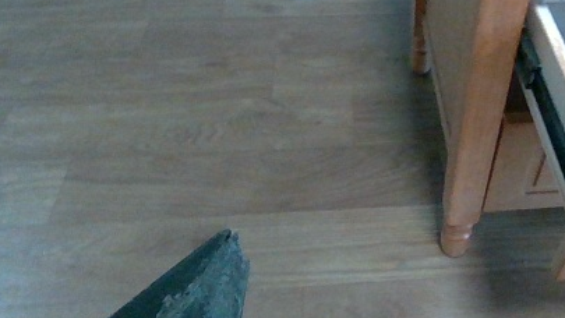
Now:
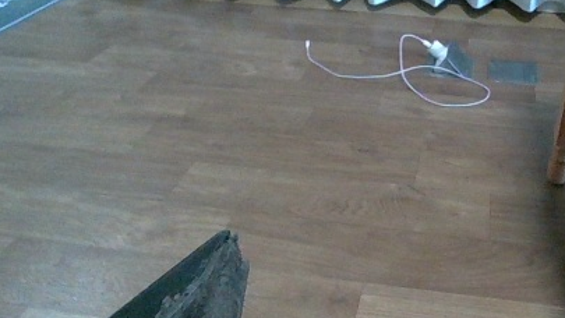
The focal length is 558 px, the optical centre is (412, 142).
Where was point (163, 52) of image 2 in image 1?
out of view
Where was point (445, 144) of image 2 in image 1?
[302, 43]
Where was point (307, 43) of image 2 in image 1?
out of view
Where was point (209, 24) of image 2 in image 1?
out of view
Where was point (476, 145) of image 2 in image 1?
[335, 40]
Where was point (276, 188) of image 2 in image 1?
[117, 124]
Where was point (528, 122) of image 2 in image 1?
[388, 5]
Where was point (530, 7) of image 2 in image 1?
out of view
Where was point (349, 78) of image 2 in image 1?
out of view
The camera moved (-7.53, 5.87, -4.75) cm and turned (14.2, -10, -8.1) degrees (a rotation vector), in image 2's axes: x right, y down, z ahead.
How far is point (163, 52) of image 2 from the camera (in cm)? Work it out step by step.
Same point in image 1: out of view, so can't triangulate
Depth: about 137.6 cm
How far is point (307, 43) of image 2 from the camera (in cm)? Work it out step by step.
Same point in image 1: out of view, so can't triangulate
Depth: about 144.8 cm
